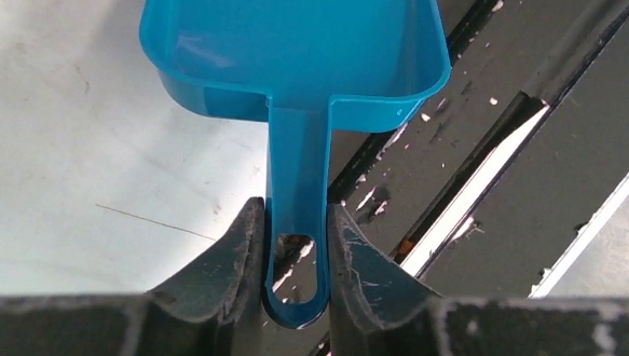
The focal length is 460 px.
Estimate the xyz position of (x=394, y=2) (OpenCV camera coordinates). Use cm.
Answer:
(3.7, -8.2, 21.4)

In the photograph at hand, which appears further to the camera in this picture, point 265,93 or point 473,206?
point 473,206

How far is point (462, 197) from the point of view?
255 mm

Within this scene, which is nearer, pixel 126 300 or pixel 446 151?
pixel 126 300

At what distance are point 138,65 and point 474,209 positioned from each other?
0.632ft

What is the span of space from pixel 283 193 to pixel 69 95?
153mm

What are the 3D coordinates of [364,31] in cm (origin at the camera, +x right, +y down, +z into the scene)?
(2.2, -6.5, 20.4)

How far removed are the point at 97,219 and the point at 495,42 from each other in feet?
0.75

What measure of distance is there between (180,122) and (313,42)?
0.08 m

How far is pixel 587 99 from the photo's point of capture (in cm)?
25.2

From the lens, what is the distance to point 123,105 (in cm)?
23.2

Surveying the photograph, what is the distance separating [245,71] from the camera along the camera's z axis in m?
0.18

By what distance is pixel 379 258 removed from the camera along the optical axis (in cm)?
9.5

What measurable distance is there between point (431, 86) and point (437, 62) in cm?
1.6

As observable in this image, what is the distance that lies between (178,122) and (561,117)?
0.20 m

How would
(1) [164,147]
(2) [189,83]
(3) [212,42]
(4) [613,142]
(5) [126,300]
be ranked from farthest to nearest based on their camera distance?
(4) [613,142], (1) [164,147], (3) [212,42], (2) [189,83], (5) [126,300]

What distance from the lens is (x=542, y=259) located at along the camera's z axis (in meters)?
0.26

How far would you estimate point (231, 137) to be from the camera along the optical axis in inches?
9.45

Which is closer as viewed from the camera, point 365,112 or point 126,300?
point 126,300

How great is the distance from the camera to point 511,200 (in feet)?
0.84

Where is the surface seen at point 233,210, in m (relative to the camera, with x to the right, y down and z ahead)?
(-0.043, 0.017, 0.246)

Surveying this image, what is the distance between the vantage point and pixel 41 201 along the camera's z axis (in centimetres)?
23.4

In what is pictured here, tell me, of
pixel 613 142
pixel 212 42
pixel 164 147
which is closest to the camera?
pixel 212 42
